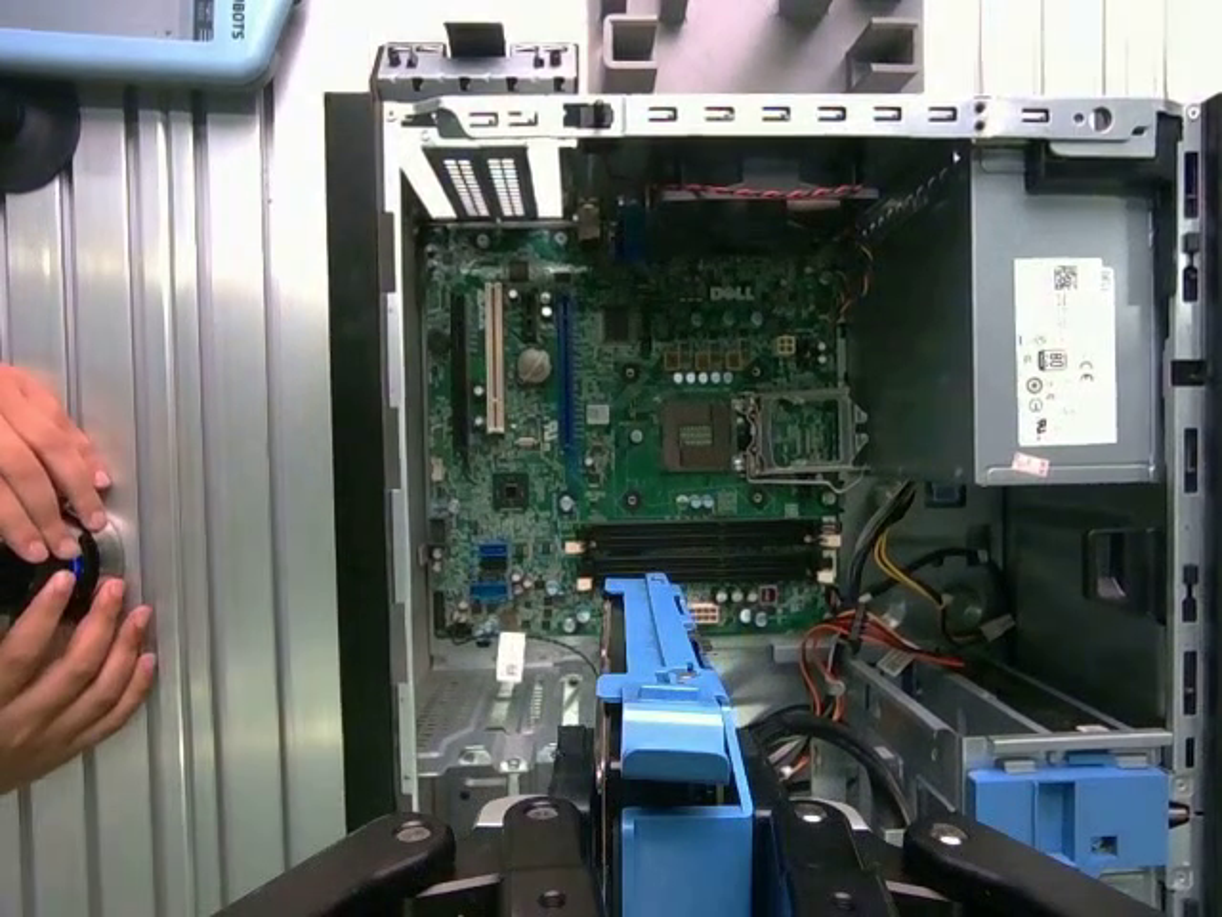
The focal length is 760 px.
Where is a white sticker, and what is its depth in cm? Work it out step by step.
Location: (1062, 295)
Endpoints: (1064, 258), (1068, 443)
Apparent span = sqrt((1068 - 1064)^2 + (443 - 258)^2) = 185 px
Actual span: about 7.7 cm
Distance from the camera = focal length * actual span / apparent span = 760 * 7.7 / 185 = 31.6 cm
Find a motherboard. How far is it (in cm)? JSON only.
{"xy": [638, 419], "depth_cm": 44.5}
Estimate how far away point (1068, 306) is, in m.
0.311
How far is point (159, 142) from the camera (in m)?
0.444
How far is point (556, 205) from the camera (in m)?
0.407
